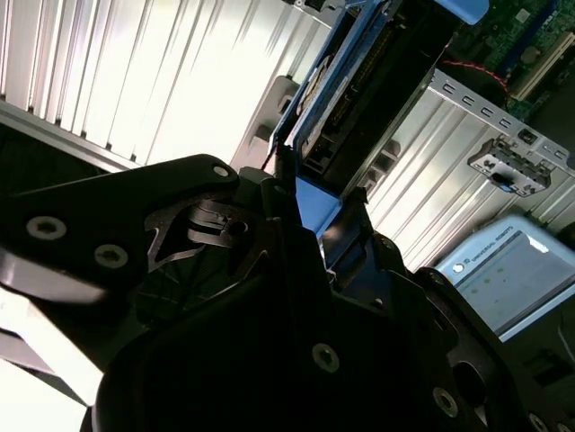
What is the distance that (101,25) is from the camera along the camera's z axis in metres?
0.457

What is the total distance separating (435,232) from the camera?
59.3 cm

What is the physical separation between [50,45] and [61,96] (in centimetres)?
6.7

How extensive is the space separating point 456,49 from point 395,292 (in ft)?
1.471

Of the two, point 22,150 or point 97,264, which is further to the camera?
point 22,150

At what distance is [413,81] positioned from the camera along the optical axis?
13.0 cm

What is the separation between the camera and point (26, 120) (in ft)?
1.728

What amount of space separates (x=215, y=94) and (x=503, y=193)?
1.515 ft

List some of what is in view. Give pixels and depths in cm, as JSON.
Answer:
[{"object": "disk", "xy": [346, 100], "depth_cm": 13.6}]

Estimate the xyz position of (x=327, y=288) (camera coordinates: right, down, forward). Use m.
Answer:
(0.010, 0.017, 0.083)

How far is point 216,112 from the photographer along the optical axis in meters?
0.509

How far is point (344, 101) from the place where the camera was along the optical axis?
13.6 centimetres

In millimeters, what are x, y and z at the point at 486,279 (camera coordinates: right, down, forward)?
(339, 110, 597)

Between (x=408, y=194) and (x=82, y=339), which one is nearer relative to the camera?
(x=82, y=339)

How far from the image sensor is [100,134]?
0.533 metres

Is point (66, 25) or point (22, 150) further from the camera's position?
point (22, 150)

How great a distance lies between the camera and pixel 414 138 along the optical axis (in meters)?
0.513

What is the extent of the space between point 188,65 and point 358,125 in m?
0.412
